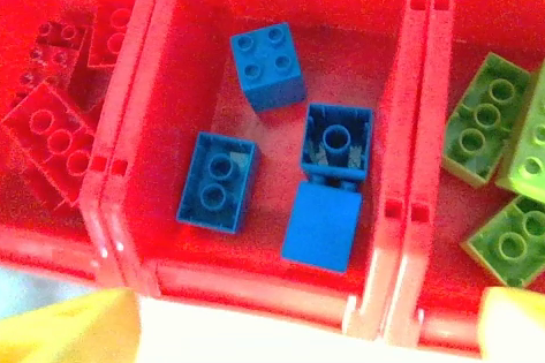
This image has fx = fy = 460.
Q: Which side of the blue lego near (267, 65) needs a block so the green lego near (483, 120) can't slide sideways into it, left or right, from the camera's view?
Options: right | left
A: right
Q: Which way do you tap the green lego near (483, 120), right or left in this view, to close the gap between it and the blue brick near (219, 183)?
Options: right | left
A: left
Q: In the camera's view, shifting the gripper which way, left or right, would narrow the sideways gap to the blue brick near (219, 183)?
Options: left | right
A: left
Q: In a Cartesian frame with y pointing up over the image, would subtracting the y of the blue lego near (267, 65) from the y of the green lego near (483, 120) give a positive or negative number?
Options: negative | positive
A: negative
